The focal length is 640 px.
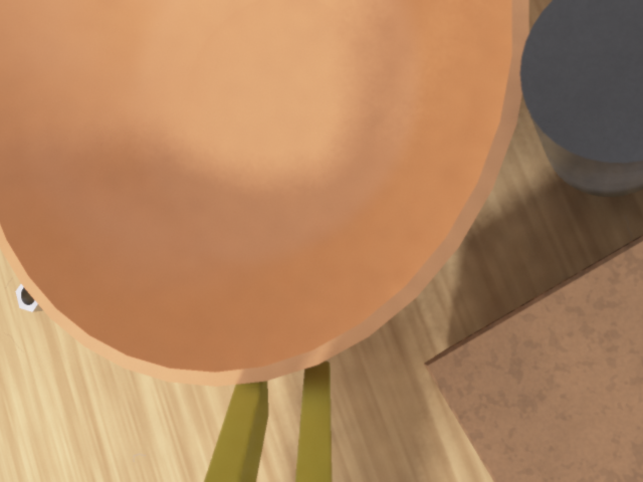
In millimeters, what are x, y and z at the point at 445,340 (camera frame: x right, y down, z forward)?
(31, 25, 159)

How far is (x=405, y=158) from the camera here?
0.511 ft

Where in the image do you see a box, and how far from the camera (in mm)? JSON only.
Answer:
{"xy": [625, 362], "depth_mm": 121}

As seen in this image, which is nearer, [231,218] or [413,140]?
[413,140]

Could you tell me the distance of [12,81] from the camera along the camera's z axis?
6.81 inches

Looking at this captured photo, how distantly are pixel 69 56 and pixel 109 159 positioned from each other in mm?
30

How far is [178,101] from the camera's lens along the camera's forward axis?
0.612 ft

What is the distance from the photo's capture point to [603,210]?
0.146 meters

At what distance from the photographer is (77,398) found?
0.203m

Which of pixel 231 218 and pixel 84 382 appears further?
pixel 84 382

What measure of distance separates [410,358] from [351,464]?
33mm

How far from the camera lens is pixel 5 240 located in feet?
0.528

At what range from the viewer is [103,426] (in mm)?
199

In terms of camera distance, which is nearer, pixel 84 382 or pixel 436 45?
pixel 436 45

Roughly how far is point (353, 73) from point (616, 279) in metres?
0.083

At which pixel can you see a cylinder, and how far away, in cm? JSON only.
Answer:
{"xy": [626, 85], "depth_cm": 9.3}

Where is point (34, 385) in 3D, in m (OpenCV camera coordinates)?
(-0.094, 0.047, 0.210)

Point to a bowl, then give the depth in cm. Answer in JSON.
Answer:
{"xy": [236, 166], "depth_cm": 17.9}

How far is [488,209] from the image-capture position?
15.6 centimetres
